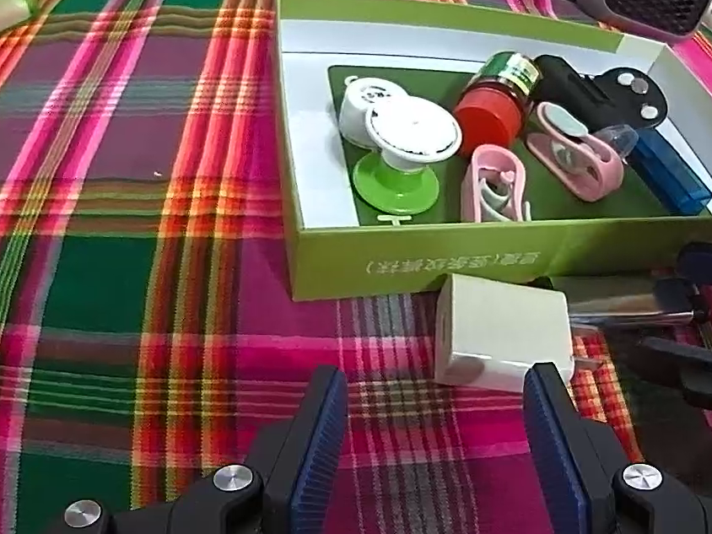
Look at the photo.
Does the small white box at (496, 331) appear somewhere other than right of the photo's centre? No
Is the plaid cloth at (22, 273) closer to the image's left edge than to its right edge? Yes
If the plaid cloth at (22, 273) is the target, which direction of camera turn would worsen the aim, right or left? Right
